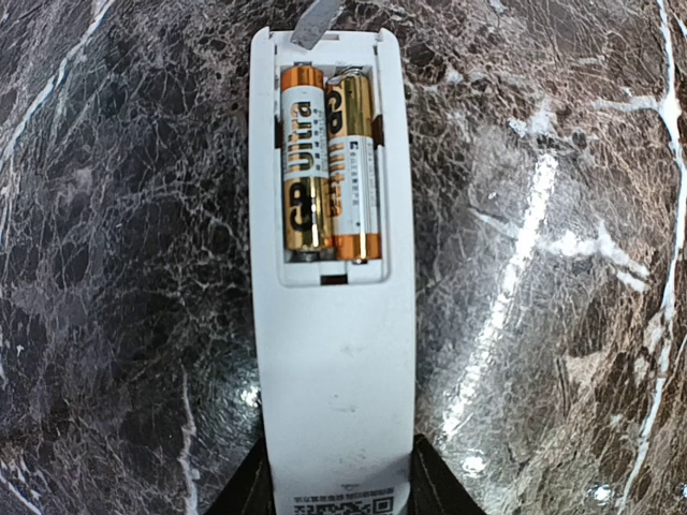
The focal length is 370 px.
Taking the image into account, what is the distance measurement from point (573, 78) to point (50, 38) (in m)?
0.20

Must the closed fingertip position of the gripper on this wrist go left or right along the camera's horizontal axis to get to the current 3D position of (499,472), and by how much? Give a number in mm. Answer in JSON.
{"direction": "right", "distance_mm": 51}

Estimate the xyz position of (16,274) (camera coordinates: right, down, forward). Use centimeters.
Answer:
(-12.1, 0.6, 10.4)

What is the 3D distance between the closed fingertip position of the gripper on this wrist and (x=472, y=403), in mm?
40

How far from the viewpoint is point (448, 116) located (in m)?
0.10

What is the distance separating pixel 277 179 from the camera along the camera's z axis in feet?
0.25

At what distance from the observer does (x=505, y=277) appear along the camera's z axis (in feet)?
0.32

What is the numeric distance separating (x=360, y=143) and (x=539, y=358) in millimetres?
81

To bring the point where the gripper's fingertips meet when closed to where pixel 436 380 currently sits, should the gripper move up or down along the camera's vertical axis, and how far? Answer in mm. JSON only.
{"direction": "up", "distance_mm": 19}

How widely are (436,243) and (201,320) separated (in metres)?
0.07

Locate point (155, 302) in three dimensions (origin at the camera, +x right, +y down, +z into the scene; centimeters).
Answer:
(-5.4, 1.3, 10.1)

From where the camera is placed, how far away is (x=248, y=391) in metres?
0.10

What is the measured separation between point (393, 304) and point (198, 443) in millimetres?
78

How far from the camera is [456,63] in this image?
3.78 inches

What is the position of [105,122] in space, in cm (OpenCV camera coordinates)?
(-7.6, -4.5, 10.1)

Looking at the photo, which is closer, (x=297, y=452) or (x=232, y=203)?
(x=297, y=452)

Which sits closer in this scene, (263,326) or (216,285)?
(263,326)

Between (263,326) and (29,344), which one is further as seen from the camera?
(29,344)

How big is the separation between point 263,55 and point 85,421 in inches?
5.21

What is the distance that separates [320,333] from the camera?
77mm

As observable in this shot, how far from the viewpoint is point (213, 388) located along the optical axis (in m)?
0.10

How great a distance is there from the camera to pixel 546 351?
0.10 meters

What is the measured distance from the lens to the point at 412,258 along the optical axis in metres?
0.08

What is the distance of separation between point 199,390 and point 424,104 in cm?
10.7

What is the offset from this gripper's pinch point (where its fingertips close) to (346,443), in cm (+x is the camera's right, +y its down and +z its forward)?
(0.0, -1.2, -1.5)
